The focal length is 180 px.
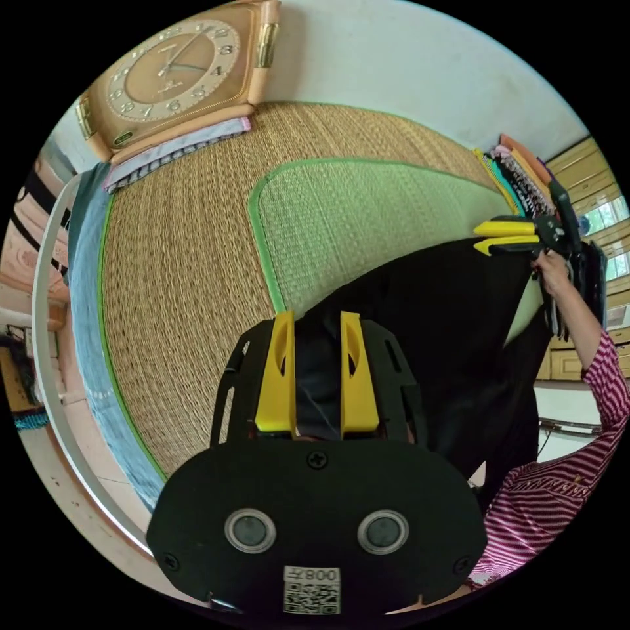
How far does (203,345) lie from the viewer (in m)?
0.17

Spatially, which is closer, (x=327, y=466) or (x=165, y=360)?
(x=327, y=466)

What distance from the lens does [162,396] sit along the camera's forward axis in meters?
0.15

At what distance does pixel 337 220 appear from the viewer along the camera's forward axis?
21.9 centimetres

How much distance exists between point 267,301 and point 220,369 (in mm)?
89

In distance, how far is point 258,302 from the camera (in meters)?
0.19

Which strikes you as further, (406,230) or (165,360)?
(406,230)

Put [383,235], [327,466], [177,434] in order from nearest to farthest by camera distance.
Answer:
[327,466] < [177,434] < [383,235]

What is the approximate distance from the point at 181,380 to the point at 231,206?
0.703 feet

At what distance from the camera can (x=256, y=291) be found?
191 millimetres

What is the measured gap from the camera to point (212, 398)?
0.559ft

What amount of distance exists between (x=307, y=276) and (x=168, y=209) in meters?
0.21

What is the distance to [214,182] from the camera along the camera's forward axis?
7.38 inches

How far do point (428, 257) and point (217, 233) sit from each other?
29.0cm

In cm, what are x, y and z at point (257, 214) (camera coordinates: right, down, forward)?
(-7.3, -12.8, 19.6)

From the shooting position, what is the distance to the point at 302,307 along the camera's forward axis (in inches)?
7.86

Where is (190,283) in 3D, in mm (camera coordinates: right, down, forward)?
(-142, -41, 176)

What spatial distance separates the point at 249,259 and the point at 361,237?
14.3 cm

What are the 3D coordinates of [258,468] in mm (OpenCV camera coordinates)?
(-18, 45, 44)

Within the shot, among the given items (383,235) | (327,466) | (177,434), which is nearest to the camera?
(327,466)

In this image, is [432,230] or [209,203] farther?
[432,230]

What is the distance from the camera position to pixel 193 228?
17.9cm

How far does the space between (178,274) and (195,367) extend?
0.352ft
